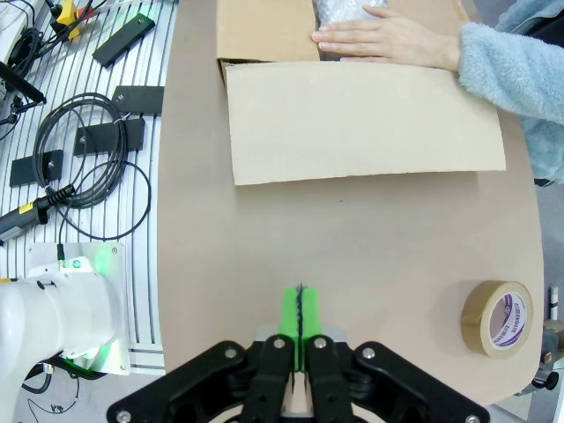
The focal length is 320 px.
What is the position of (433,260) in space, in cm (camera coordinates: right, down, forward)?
(20.3, 5.4, 38.9)

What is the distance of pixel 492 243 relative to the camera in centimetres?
39.8

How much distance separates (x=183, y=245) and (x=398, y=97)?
0.304 m

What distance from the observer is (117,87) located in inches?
20.86

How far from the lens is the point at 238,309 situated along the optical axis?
14.41 inches

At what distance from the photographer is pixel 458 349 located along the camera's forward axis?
14.72 inches

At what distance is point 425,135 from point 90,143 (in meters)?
0.566

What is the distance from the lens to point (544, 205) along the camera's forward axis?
4.501 ft

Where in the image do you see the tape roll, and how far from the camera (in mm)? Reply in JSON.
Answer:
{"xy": [498, 320], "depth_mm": 383}

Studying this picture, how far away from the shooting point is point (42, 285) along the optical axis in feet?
1.070

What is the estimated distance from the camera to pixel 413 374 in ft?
0.281

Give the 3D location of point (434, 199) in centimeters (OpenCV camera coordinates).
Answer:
(21.1, -2.8, 40.1)

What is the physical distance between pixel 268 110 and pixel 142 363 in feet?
1.533

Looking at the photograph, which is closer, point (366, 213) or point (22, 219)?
point (366, 213)

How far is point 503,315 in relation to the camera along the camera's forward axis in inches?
15.05

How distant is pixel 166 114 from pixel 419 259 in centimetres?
39.3

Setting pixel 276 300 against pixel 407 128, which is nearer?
pixel 407 128

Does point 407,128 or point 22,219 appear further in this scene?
point 22,219
